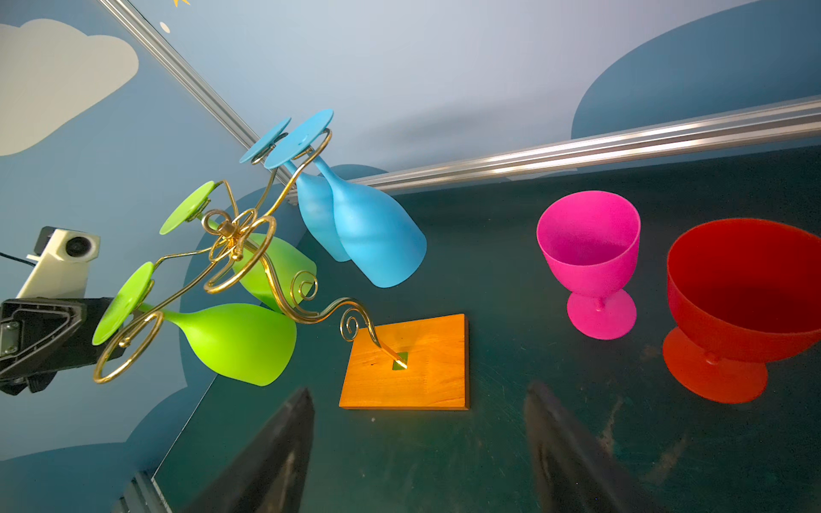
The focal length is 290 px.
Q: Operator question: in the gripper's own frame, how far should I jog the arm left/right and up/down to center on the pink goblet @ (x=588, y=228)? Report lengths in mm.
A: right by 190 millimeters, then down by 45 millimeters
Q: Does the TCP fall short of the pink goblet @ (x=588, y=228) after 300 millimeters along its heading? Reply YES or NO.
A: NO
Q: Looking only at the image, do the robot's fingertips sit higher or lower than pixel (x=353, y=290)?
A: lower
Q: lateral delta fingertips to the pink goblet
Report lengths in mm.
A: right by 190 millimeters
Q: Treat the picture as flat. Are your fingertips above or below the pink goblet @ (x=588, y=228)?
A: below
